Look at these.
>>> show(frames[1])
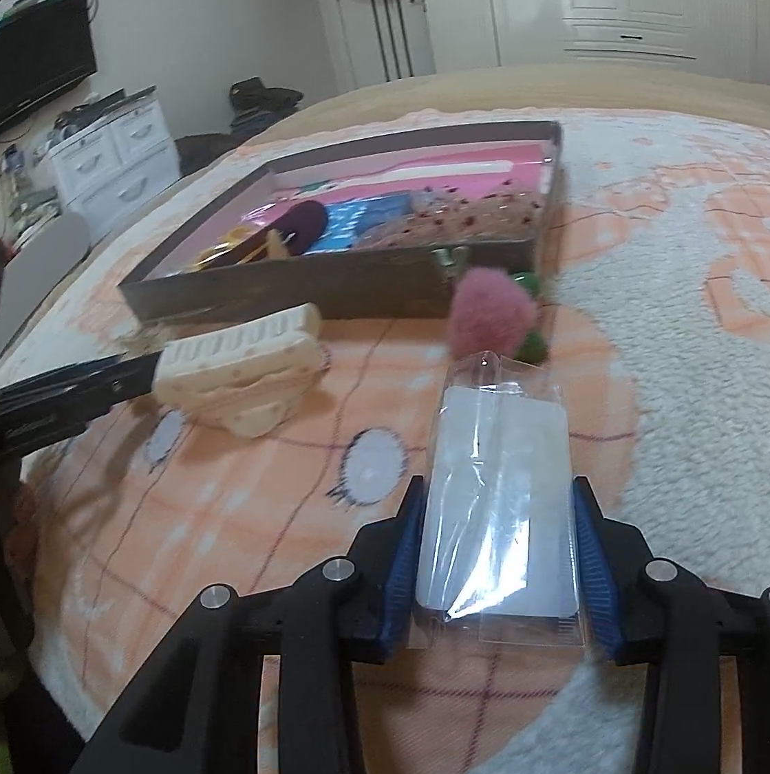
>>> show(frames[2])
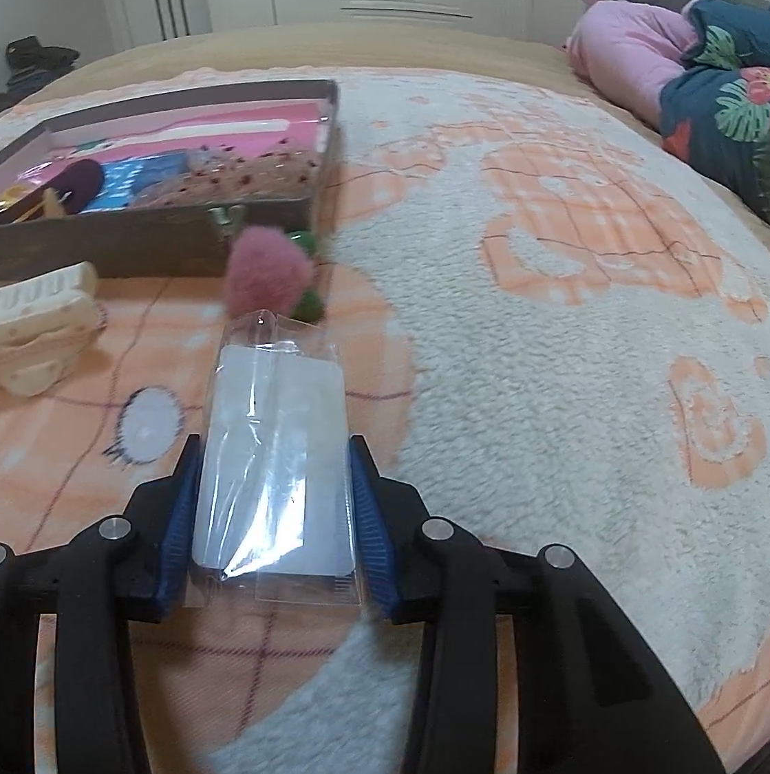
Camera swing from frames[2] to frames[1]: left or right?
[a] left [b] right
[a]
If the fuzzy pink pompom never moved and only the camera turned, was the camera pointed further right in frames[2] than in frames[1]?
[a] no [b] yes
[b]
